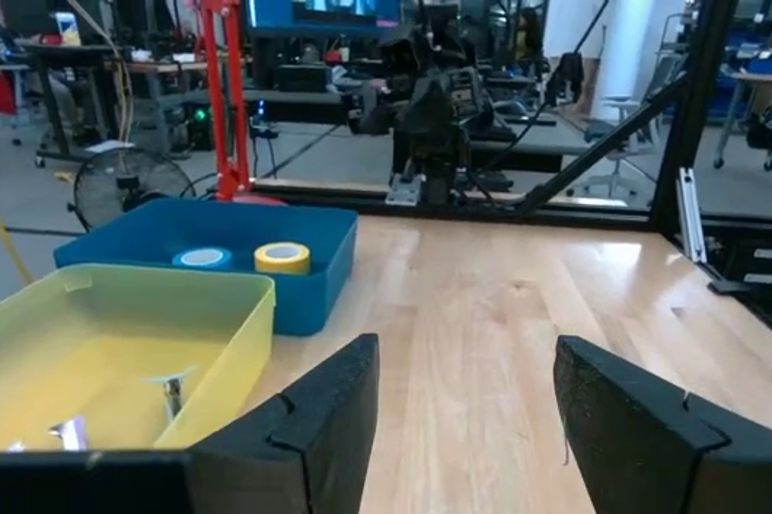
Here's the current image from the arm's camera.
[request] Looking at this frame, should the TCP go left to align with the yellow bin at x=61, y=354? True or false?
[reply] True.
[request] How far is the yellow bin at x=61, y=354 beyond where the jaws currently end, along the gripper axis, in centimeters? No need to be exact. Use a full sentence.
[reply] Along where the gripper points, the separation between its tips and the yellow bin at x=61, y=354 is 24cm.
